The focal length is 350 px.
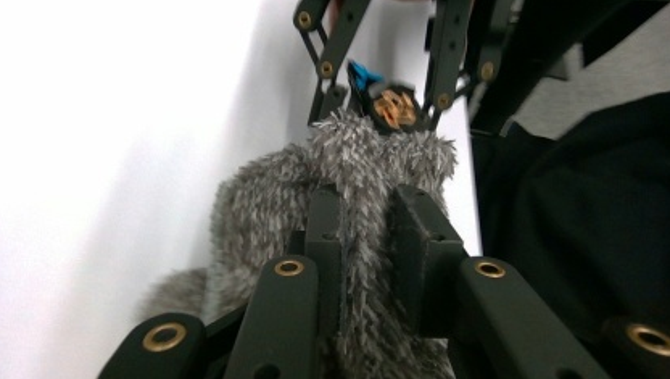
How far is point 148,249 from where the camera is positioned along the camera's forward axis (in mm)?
172

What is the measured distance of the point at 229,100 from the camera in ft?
0.69

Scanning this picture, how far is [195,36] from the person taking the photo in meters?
0.23

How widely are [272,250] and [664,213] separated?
312mm

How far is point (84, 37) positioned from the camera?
0.688 ft

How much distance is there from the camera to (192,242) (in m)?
0.18

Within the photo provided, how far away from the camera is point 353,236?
0.10 metres

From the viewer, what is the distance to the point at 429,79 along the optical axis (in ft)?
0.52

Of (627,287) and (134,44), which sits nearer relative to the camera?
(134,44)

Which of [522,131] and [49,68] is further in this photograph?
[522,131]

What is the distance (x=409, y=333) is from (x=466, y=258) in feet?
0.09

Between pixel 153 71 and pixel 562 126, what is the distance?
4.204ft

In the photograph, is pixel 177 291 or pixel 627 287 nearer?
pixel 177 291

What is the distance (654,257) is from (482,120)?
311 millimetres

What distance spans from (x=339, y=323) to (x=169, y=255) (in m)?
0.12

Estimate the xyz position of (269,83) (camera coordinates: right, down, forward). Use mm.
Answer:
(-41, -68, 222)

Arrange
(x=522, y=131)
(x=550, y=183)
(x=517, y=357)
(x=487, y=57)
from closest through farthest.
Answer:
1. (x=517, y=357)
2. (x=487, y=57)
3. (x=550, y=183)
4. (x=522, y=131)

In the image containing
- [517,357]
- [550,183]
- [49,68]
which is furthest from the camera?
[550,183]

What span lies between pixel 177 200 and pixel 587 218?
11.91 inches

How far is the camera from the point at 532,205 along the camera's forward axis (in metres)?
0.30

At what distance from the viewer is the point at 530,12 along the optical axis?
1.200 feet

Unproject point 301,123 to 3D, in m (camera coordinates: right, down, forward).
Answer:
(-0.020, -0.041, 0.215)

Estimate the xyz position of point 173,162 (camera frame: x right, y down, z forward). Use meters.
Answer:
(-0.089, -0.015, 0.191)
